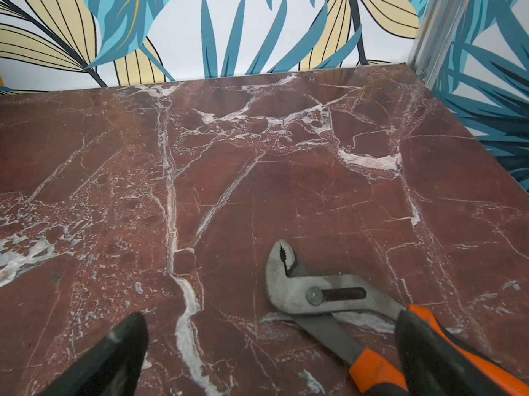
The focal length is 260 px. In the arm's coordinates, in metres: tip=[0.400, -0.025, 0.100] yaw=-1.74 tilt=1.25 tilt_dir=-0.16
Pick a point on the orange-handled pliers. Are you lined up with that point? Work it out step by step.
Orange-handled pliers: pixel (326, 297)
Where the gripper would land if lowered straight down: (274, 375)
Gap right in the picture ≈ 0.034 m
Gap up in the picture ≈ 0.037 m
Picture right, in the arm's axes = (cos(yaw), sin(yaw)) = (cos(-1.74), sin(-1.74)) = (-0.168, -0.986)
Picture up, in the arm's axes = (-sin(yaw), cos(yaw)) = (0.986, -0.168)
Move = gap right × picture right + gap up × picture up = 0.034 × (-0.168, -0.986) + 0.037 × (0.986, -0.168) = (0.031, -0.040) m
New position = tip + move = (0.400, -0.025) + (0.031, -0.040) = (0.431, -0.065) m
Distance to move = √(0.031² + (-0.040)²) = 0.051 m
Lined up (within 0.02 m)? 0.051 ≥ 0.02, so no
